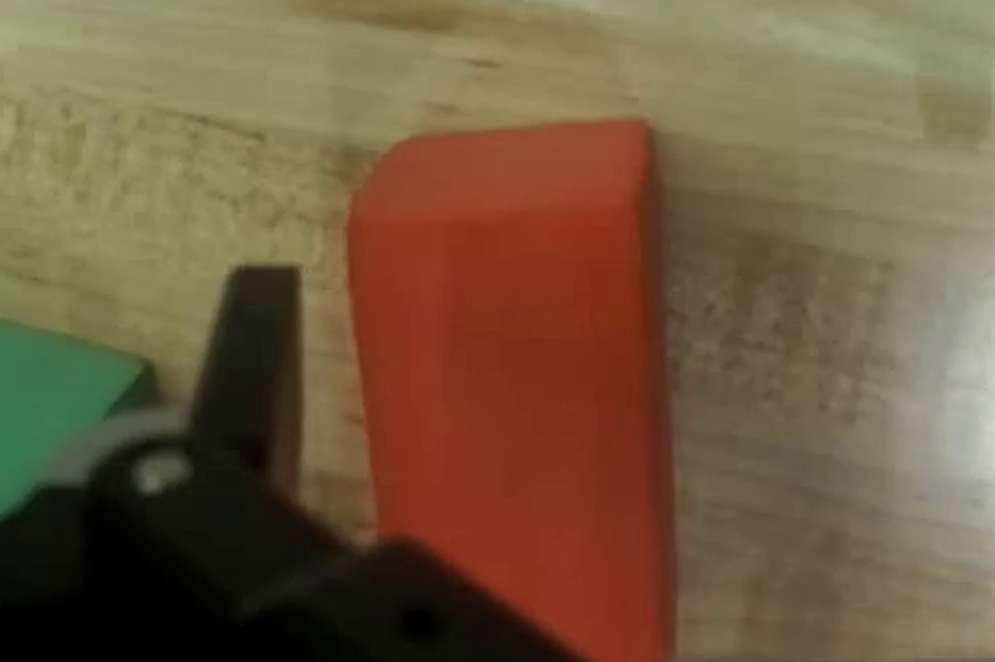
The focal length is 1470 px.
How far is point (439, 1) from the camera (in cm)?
21.1
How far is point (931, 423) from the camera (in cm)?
21.6
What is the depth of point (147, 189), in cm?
22.8
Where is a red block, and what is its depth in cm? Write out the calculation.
Position in the image: (501, 229)
Endpoints: (366, 414), (663, 396)
Size in the image = sqrt((663 - 366)^2 + (414 - 396)^2) = 298 px
True size ≈ 3.8 cm
Distance from the camera = focal length * true size / size in the image = 1470 * 3.8 / 298 = 18.7 cm
